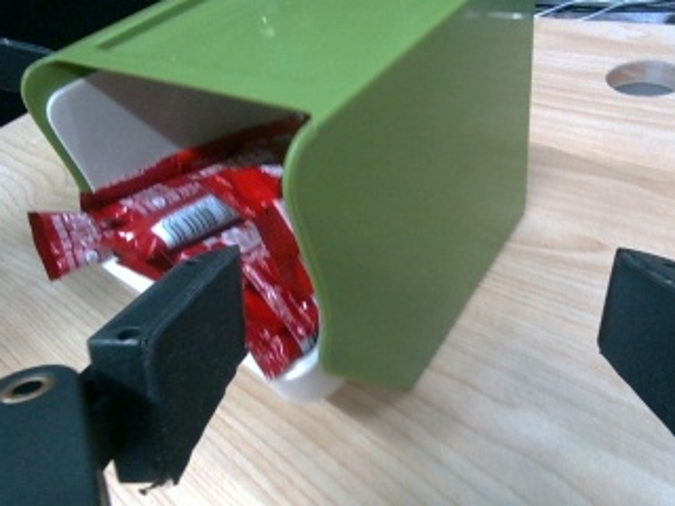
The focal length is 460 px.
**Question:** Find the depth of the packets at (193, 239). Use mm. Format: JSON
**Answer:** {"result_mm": 163}

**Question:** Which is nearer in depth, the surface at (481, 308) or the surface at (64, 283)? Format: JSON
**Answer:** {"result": "surface at (481, 308)"}

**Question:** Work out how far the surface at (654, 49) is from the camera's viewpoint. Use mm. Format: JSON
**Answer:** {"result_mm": 318}

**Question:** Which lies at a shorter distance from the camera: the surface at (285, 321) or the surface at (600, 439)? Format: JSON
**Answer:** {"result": "surface at (285, 321)"}

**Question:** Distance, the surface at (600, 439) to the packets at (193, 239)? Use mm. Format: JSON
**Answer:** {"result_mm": 160}

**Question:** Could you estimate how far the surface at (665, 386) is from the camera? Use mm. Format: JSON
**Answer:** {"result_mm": 73}

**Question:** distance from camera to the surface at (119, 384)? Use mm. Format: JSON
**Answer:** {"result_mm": 65}

